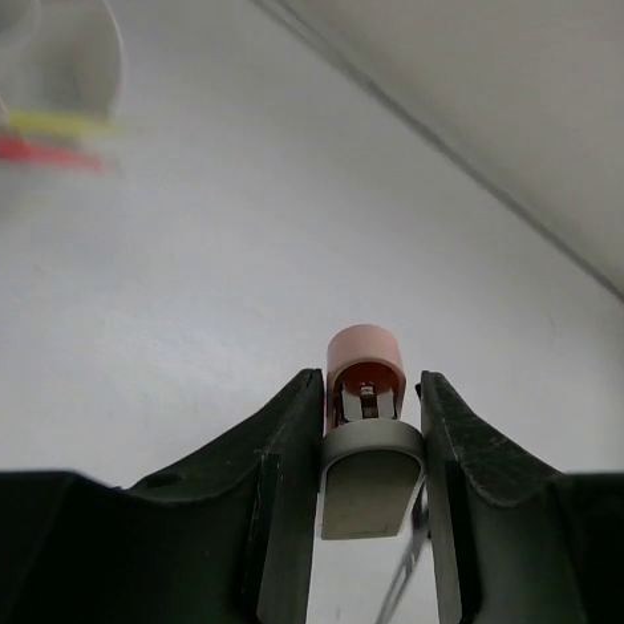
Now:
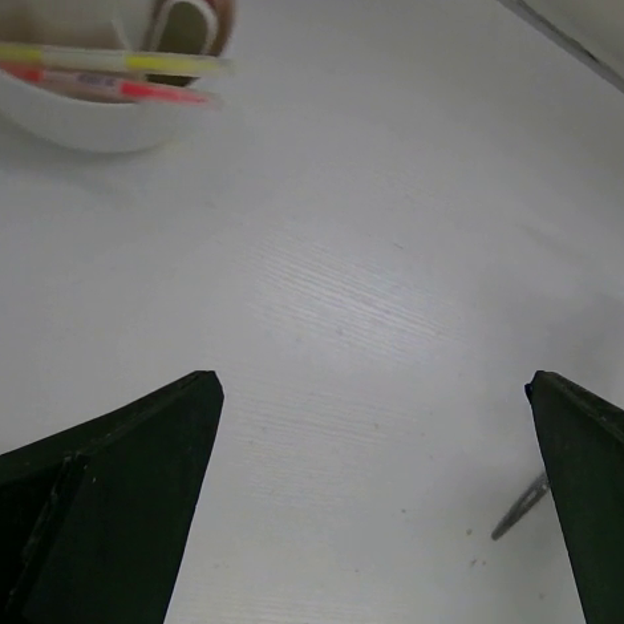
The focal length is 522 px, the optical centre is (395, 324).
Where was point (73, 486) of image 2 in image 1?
on the gripper
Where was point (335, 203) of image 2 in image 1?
[190, 273]
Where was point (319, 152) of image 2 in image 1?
[173, 219]
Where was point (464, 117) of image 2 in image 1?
[324, 190]
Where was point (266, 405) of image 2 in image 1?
hidden
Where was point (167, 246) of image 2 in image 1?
out of view
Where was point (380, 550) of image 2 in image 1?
out of view
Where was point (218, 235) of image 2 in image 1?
[50, 308]
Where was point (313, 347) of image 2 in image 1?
[165, 429]
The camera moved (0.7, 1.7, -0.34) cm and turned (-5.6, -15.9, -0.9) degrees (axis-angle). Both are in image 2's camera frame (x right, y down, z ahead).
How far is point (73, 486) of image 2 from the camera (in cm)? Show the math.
Same point in image 1: it moves with the camera, so can't triangulate
Estimated depth ≈ 8.2 cm
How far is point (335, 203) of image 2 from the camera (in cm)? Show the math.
Same point in image 1: (190, 273)
Lens distortion: small
Corrected for the turn = (190, 273) rotated by (5.6, 15.9, 0.9) degrees = (344, 224)
Disparity in y = 224 − 203 = 21 px
Pixels from centre = 224 − 324 = -100 px
Depth = (focal length × move down − pixels from centre × move ahead) ÷ disparity = (522 × 1.7 − (-100) × (-0.34)) ÷ 21 = (887.4 − 34) ÷ 21 = 853.4 ÷ 21 = 40.6 cm
